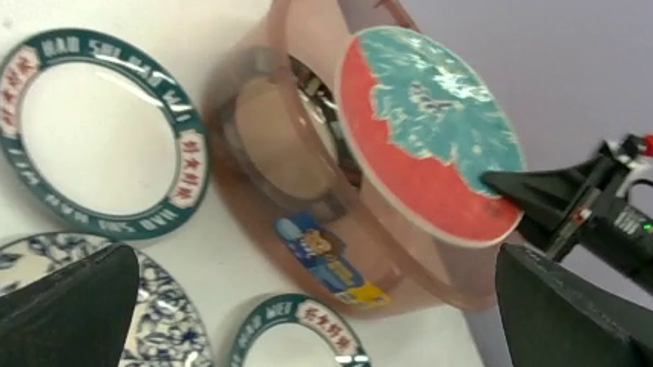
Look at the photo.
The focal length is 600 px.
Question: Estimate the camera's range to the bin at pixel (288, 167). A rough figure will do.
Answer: 535mm.

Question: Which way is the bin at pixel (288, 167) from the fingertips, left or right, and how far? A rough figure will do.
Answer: 38mm left.

